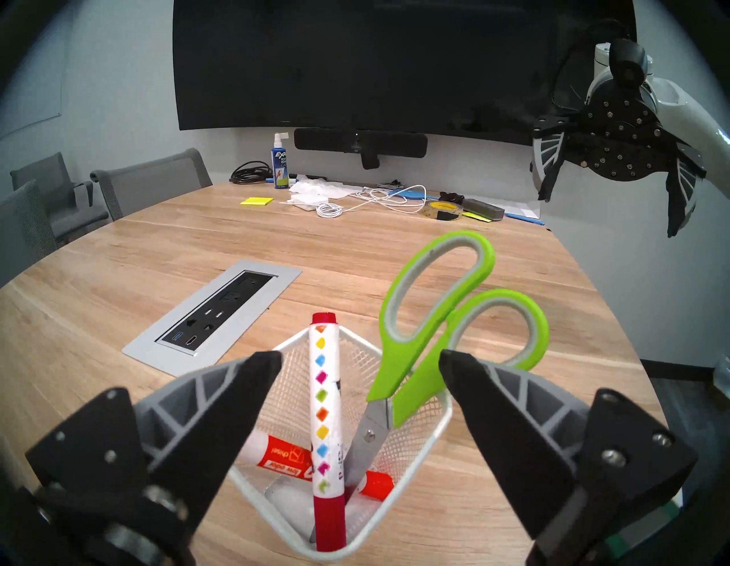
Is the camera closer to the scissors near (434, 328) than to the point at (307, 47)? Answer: Yes
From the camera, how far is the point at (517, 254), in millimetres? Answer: 569 mm
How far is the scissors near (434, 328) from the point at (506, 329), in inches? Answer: 10.6 in
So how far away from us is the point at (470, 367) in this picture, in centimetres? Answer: 9.5 cm
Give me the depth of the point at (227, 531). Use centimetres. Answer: 15.1 cm
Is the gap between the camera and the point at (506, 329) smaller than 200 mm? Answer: No
